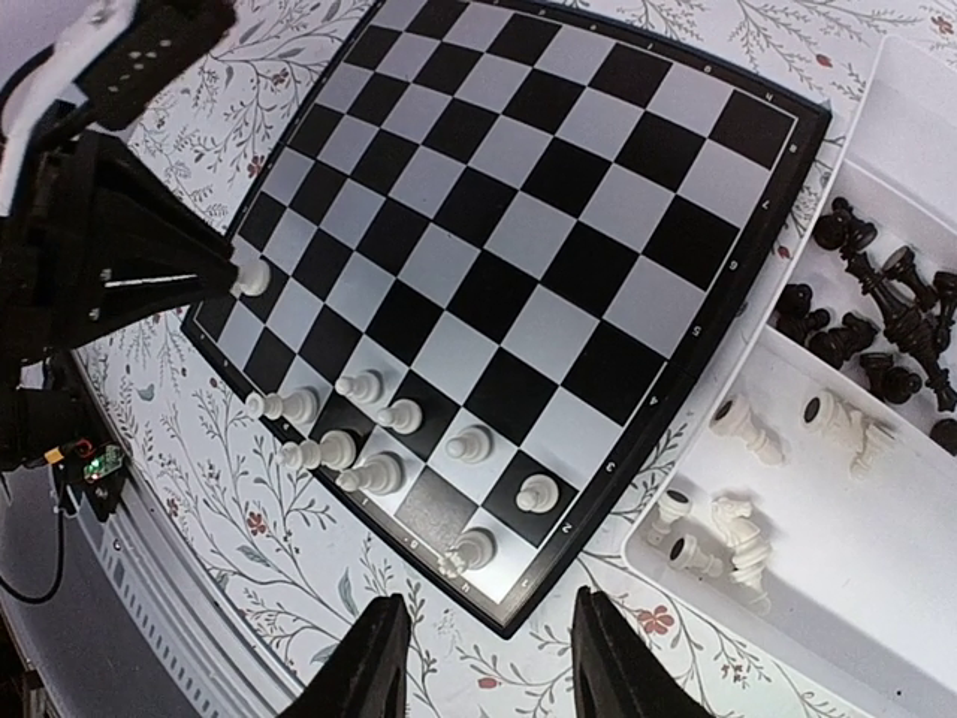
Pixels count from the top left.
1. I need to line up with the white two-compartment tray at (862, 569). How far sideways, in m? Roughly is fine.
0.16m right
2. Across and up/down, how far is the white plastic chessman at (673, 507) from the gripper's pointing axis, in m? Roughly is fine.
0.08m right and 0.05m down
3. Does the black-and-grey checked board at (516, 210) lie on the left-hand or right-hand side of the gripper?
right
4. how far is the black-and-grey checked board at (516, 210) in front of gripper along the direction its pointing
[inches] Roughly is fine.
7in
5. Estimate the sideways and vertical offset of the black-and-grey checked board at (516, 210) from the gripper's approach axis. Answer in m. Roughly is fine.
0.02m right and 0.05m up
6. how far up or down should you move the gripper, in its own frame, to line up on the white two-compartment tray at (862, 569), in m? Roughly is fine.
0.07m down
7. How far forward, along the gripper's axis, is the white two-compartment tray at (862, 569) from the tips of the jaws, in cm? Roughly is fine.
5cm
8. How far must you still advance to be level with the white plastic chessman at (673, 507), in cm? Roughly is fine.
8cm
